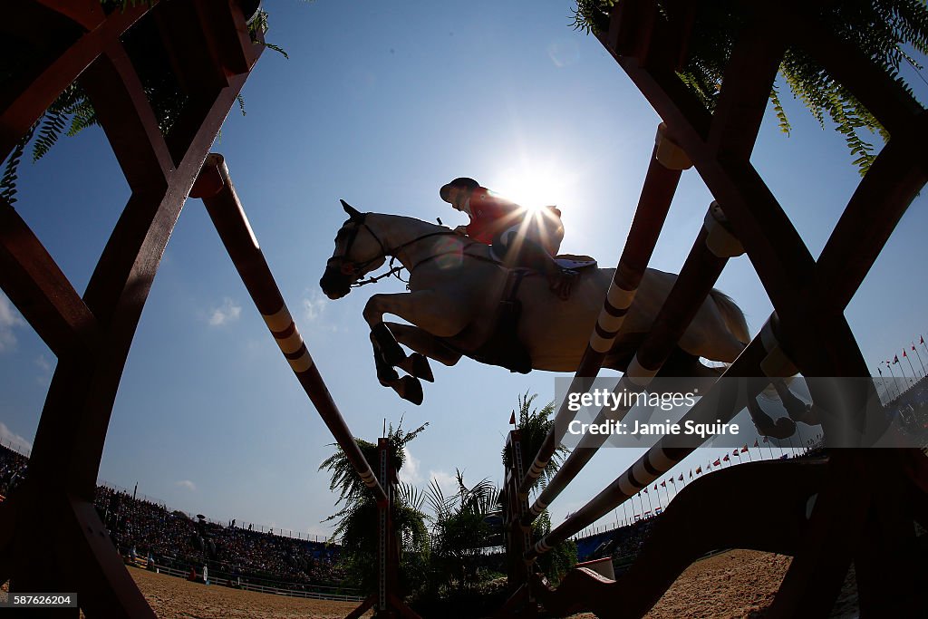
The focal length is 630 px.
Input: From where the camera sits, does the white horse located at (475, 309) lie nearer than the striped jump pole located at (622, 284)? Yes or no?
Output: no
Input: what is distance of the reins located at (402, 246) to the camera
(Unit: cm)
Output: 403.9 centimetres, roughly.
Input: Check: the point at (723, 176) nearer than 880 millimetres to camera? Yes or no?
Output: no
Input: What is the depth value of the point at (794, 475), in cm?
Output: The camera is 163.1 centimetres from the point at (794, 475).
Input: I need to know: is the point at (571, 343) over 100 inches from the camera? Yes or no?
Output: yes
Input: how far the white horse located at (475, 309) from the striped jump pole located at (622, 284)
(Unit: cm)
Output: Roughly 113.2 centimetres.
